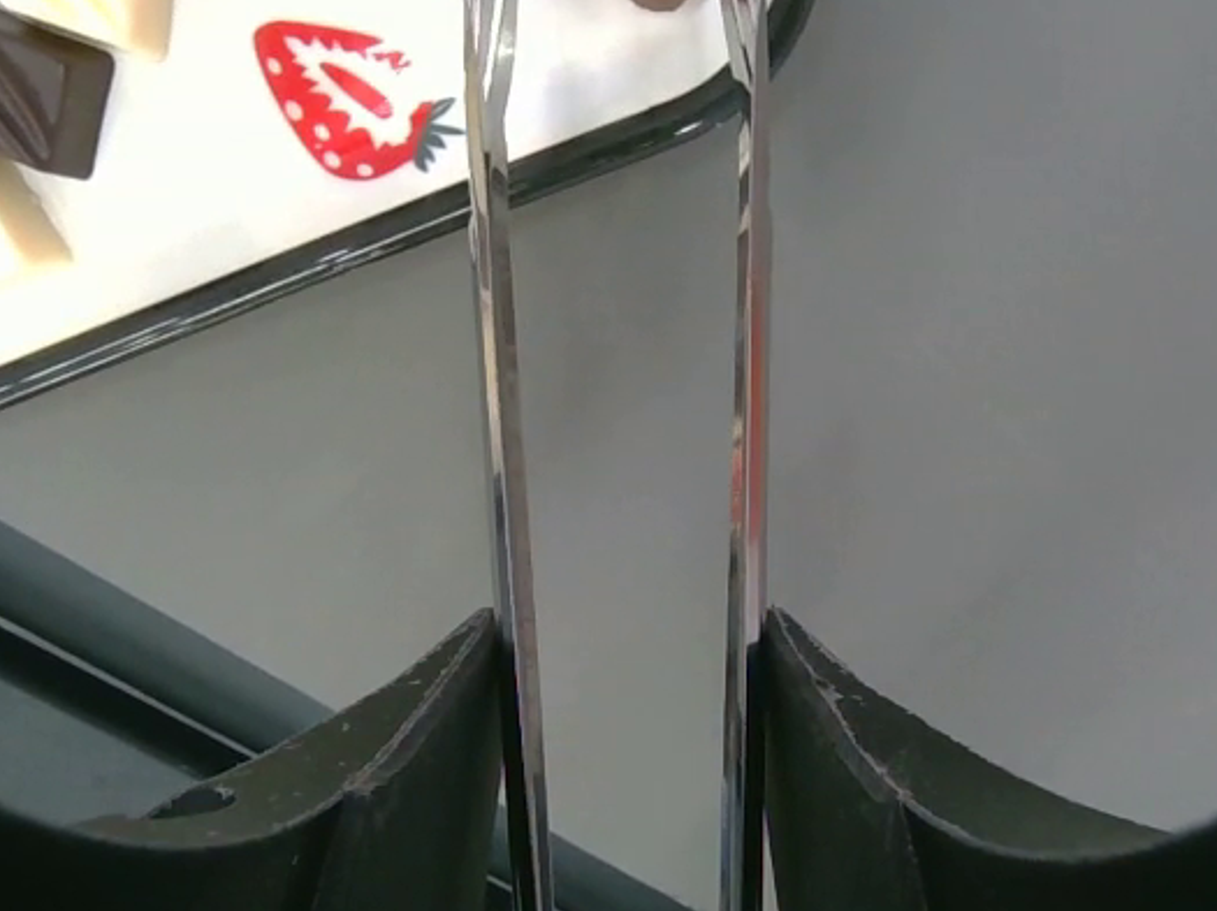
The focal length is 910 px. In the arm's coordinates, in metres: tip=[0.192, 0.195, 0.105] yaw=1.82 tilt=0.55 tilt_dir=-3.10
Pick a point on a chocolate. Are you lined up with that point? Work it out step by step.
Chocolate: pixel (17, 86)
Where the gripper would land: (589, 461)
Error right in the picture ~ -0.113 m
Error up in the picture ~ 0.086 m
Picture right, in the arm's axes = (cos(yaw), sin(yaw)) = (cos(1.82), sin(1.82)) = (-0.247, 0.969)
Picture up, in the arm's axes = (-sin(yaw), cos(yaw)) = (-0.969, -0.247)
Move = error right * picture right + error up * picture up = -0.113 * (-0.247, 0.969) + 0.086 * (-0.969, -0.247) = (-0.055, -0.131) m
Target = tip + move = (0.192, 0.195) + (-0.055, -0.131) = (0.137, 0.064) m
Length of the move = sqrt((-0.055)**2 + (-0.131)**2) = 0.142 m
Lined up (within 0.02 m)? 0.142 >= 0.02, so no
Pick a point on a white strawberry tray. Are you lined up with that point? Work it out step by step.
White strawberry tray: pixel (300, 112)
Where the gripper would land: (589, 461)
Error right in the picture ~ -0.063 m
Error up in the picture ~ 0.082 m
Picture right, in the arm's axes = (cos(yaw), sin(yaw)) = (cos(1.82), sin(1.82)) = (-0.247, 0.969)
Picture up, in the arm's axes = (-sin(yaw), cos(yaw)) = (-0.969, -0.247)
Move = error right * picture right + error up * picture up = -0.063 * (-0.247, 0.969) + 0.082 * (-0.969, -0.247) = (-0.064, -0.081) m
Target = tip + move = (0.192, 0.195) + (-0.064, -0.081) = (0.128, 0.114) m
Length of the move = sqrt((-0.064)**2 + (-0.081)**2) = 0.103 m
Lined up (within 0.02 m)? 0.103 >= 0.02, so no
